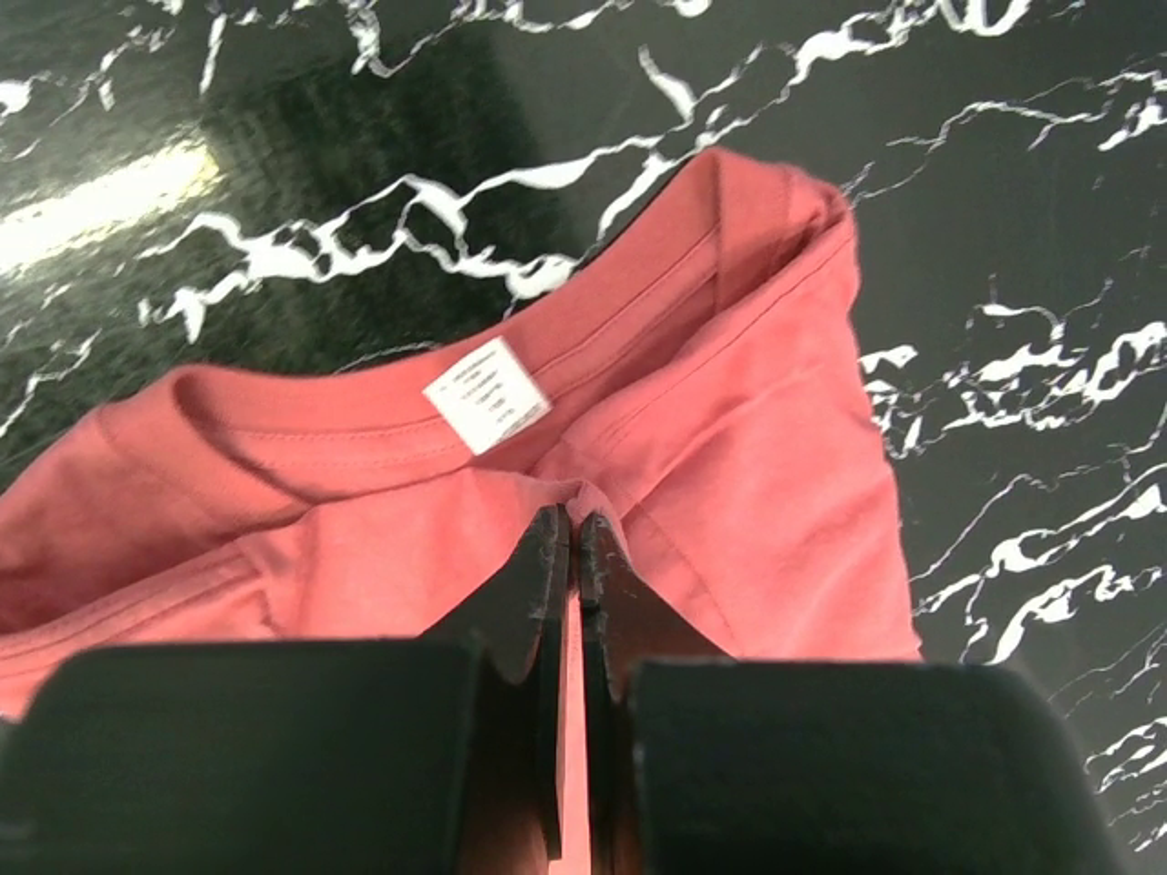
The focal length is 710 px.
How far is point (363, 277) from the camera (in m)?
0.194
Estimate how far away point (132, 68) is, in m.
0.165
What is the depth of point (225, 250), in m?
0.182
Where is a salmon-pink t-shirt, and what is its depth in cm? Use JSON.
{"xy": [225, 502], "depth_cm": 19.2}
